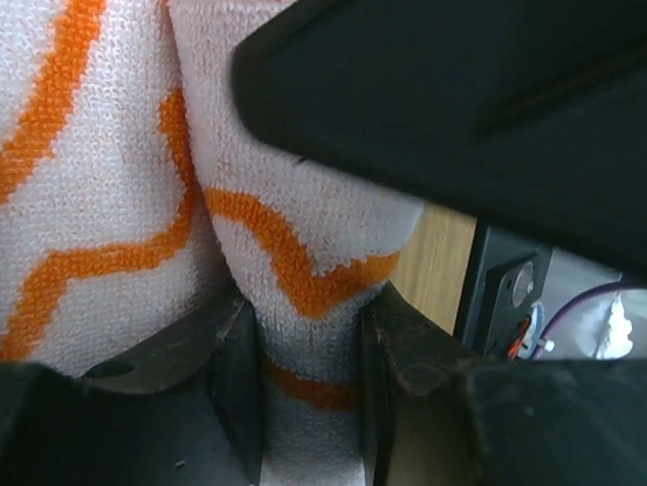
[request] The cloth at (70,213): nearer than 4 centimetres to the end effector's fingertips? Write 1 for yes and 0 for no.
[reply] 0
